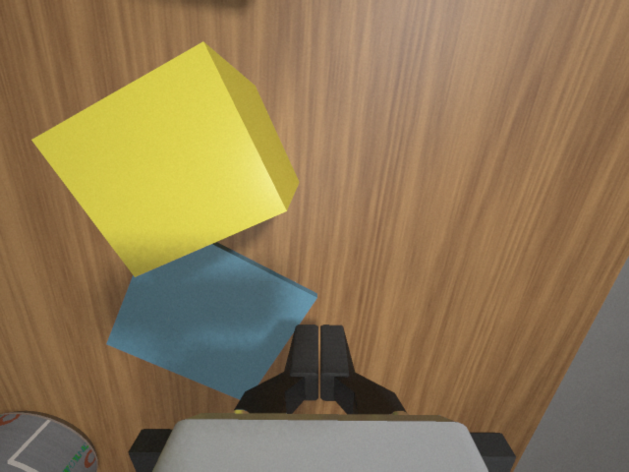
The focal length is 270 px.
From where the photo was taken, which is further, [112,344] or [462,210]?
[112,344]

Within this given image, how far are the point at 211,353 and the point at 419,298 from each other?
4.41 inches

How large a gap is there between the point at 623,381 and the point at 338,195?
7.024ft

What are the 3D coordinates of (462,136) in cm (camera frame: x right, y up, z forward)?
(6.0, 4.0, 10.7)

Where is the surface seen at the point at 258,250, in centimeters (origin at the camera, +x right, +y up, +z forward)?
(-2.6, -0.7, 12.6)

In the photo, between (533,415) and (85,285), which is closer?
(85,285)

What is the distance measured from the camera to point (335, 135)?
0.354 ft

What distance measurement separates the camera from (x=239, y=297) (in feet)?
0.427

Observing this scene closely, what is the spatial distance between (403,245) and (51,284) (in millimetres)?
175

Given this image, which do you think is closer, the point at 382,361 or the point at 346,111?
the point at 346,111

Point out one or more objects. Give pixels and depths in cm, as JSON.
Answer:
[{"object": "block", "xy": [174, 160], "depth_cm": 6.5}, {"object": "tile", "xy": [211, 318], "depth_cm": 13.4}]

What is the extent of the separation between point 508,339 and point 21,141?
0.245 metres

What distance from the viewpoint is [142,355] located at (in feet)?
0.470

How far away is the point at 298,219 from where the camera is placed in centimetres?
12.0

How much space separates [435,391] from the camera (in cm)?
15.5

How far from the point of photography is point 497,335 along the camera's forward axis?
14.1 centimetres

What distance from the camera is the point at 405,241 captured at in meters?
0.123

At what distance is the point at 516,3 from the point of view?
0.093 metres
